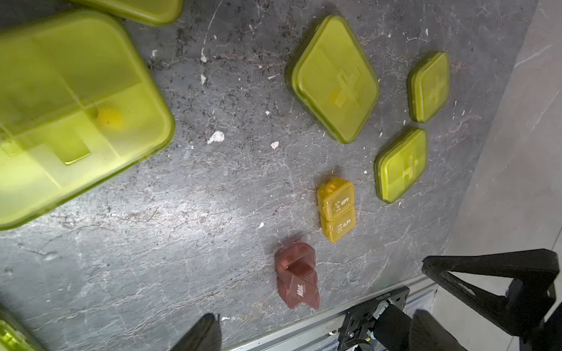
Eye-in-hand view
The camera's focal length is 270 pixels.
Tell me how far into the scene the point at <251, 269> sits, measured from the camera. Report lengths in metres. 0.262 metres
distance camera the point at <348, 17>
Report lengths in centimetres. 23.8 centimetres
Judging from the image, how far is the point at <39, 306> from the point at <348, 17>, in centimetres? 29.2 centimetres
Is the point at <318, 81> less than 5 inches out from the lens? No
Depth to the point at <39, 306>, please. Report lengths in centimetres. 17.6 centimetres
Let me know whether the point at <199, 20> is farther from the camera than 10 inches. No
